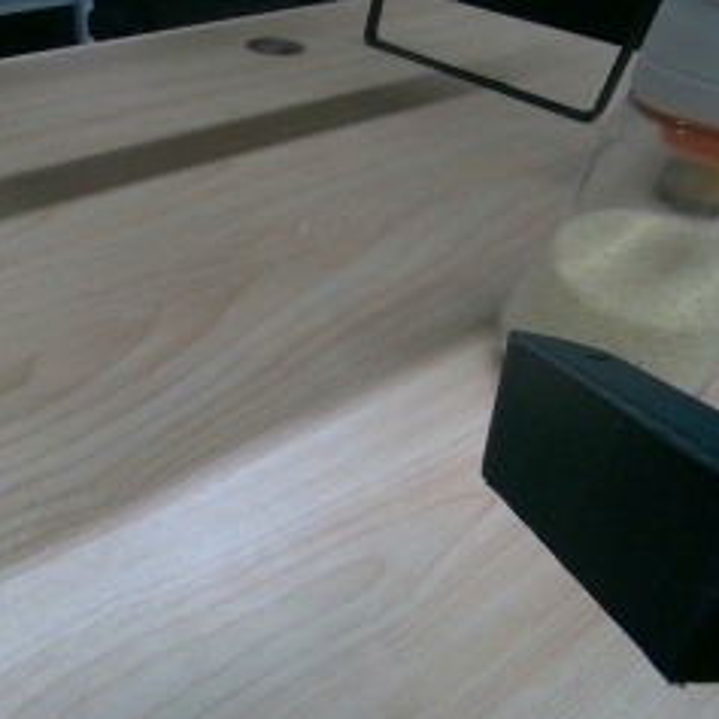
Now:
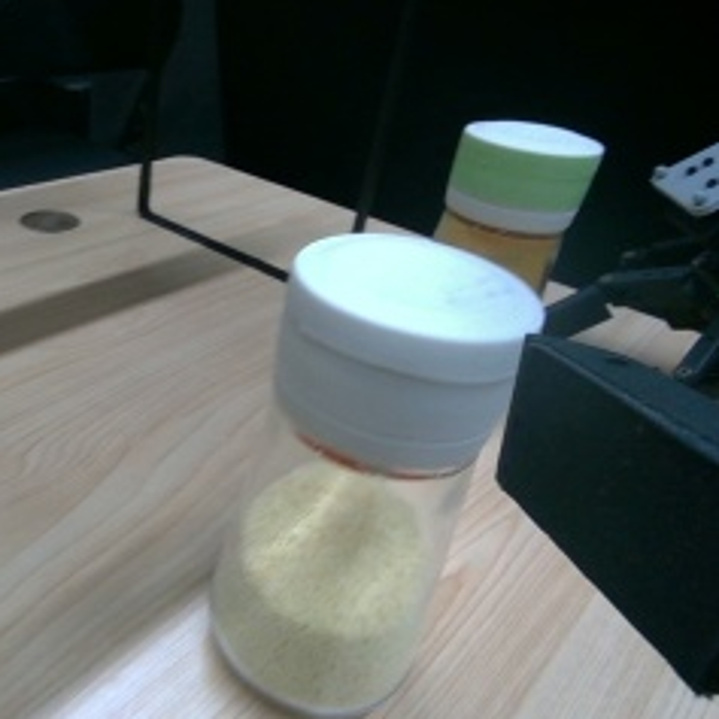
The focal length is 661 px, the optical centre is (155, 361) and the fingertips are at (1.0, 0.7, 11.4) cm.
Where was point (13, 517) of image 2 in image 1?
[296, 266]
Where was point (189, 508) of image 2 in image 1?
[458, 272]
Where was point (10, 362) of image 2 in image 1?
[258, 158]
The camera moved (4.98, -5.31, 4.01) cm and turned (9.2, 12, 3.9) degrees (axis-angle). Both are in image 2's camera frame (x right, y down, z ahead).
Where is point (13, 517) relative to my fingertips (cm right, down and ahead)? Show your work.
In image 1: (296, 266)
Lens distortion: small
Without the rotation = (296, 266) rotated by (-9.2, -12, -3.9) degrees = (152, 370)
Parallax in y = 370 − 517 = -147 px
Pixels from centre = 370 − 361 = 9 px
Depth = (focal length × move down − pixels from centre × move ahead) / parallax = (661 × (-5.31) − 9 × 4.01) / (-147) = (-3509.91 − 36.09) / (-147) = -3546 / (-147) = 24.1 cm
Right of the camera = (x − centre x) × depth / focal length = (13 − 155) × 24.1 / 661 = -5.2 cm
Down from the camera = (y − centre y) × depth / focal length = (517 − 361) × 24.1 / 661 = 5.7 cm
Offset = (right, down, depth) − fingertips = (-5.2, 5.7, 24.1) − (1.0, 0.7, 11.4) = (-6.2, 5.0, 12.7) cm
Between the fingers? no
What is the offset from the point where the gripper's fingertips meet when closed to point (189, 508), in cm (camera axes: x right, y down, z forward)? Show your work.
In image 1: (458, 272)
Lens distortion: small
Without the rotation = (458, 272) rotated by (-9.2, -12, -3.9) degrees = (298, 367)
Parallax in y = 367 − 508 = -141 px
Pixels from centre = 367 − 361 = 6 px
Depth = (focal length × move down − pixels from centre × move ahead) / parallax = (661 × (-5.31) − 6 × 4.01) / (-141) = (-3509.91 − 24.06) / (-141) = -3533.97 / (-141) = 25.1 cm
Right of the camera = (x − centre x) × depth / focal length = (189 − 155) × 25.1 / 661 = 1.3 cm
Down from the camera = (y − centre y) × depth / focal length = (508 − 361) × 25.1 / 661 = 5.6 cm
Offset = (right, down, depth) − fingertips = (1.3, 5.6, 25.1) − (1.0, 0.7, 11.4) = (0.3, 4.9, 13.7) cm
Between the fingers? no
